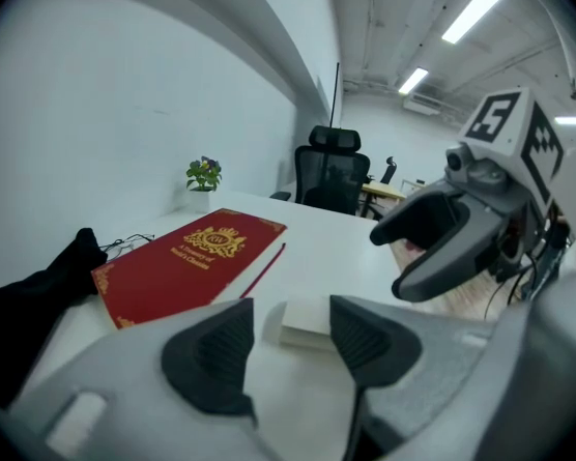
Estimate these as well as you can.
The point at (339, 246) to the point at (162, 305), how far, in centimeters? approximately 32.3 centimeters
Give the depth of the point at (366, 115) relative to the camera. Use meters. approximately 3.282 meters
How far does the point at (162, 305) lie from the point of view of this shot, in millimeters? approximately 115 millimeters
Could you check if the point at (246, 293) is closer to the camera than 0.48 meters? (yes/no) yes
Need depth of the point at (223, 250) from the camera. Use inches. approximately 8.2 inches
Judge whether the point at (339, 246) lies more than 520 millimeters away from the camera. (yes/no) no
